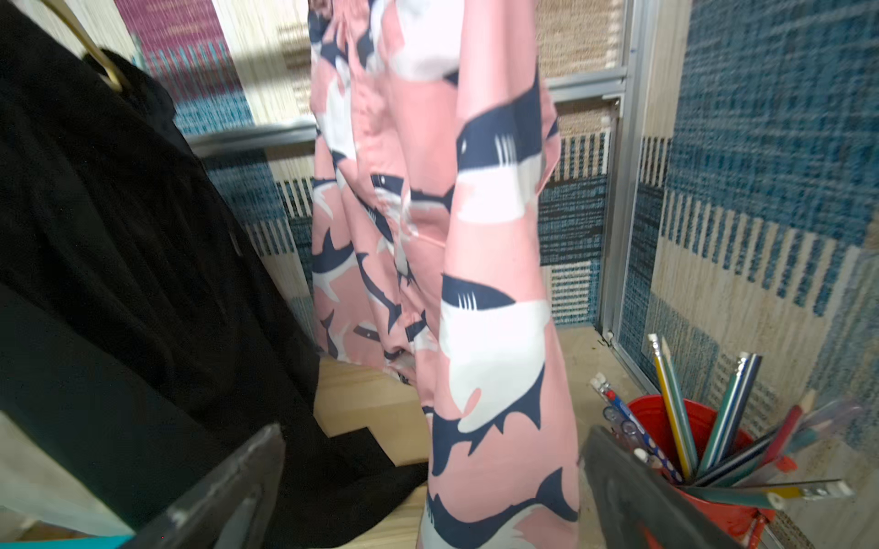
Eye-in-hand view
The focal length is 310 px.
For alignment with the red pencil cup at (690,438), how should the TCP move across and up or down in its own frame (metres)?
Aligning the claw with the red pencil cup at (690,438) in the gripper's own frame takes 0.220 metres right and 0.152 metres down.
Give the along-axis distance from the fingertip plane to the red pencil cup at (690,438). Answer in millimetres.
The remaining forward travel before the fingers are even with the red pencil cup at (690,438) is 119 millimetres.
